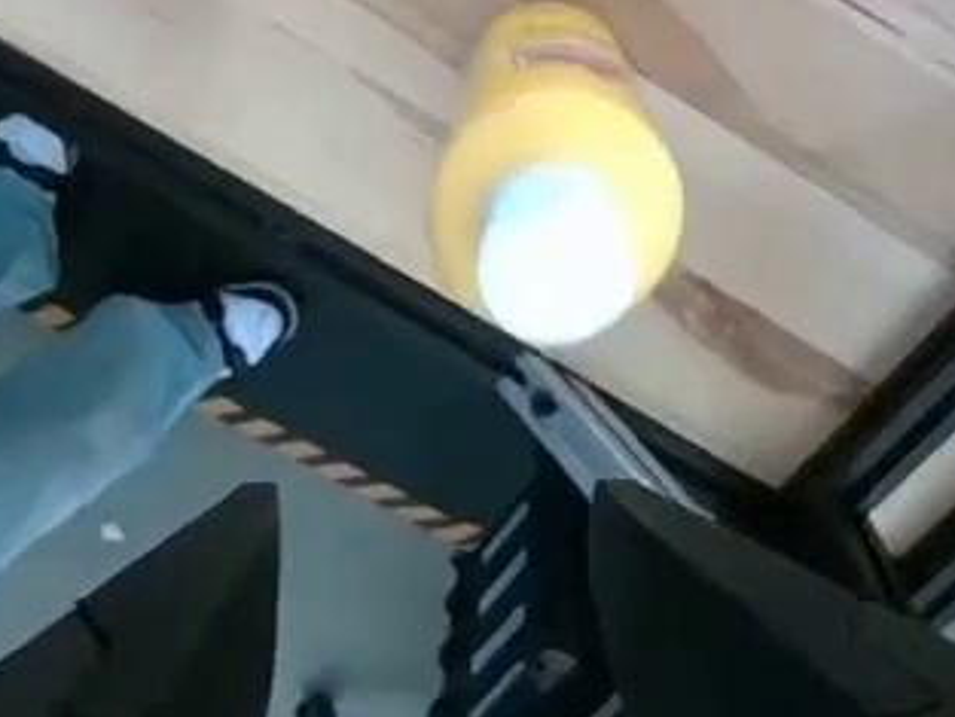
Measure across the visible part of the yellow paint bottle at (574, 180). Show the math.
Actual size ≈ 4.6 cm
Endpoints: (449, 141), (682, 215)
Apparent size = √((682 - 449)² + (215 - 141)²) = 244 px
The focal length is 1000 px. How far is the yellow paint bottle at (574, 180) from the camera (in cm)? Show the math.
Depth = focal length · actual size / apparent size = 1000 · 4.6 / 244 = 18.9 cm
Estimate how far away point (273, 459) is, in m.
1.442
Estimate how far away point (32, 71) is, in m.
0.337
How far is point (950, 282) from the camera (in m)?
0.322
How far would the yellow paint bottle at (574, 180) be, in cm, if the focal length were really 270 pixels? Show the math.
Depth = focal length · actual size / apparent size = 270 · 4.6 / 244 = 5.1 cm
